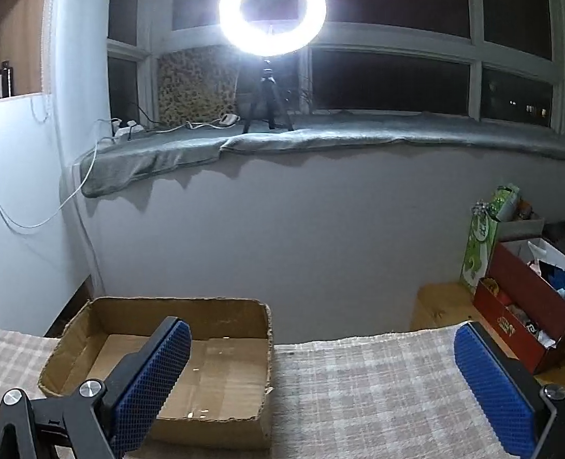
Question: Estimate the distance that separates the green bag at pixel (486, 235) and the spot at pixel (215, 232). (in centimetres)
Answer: I get 69.0 cm.

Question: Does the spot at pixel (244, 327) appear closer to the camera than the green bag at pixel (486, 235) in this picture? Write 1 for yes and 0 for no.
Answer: 1

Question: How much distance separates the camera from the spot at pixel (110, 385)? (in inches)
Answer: The spot at pixel (110, 385) sits about 2.7 in away.

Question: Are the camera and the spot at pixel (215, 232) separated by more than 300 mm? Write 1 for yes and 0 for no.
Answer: 1

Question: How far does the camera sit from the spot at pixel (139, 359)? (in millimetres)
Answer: Looks like 83 mm.

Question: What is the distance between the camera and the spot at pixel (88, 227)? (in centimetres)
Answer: Somewhere near 75.4 cm.

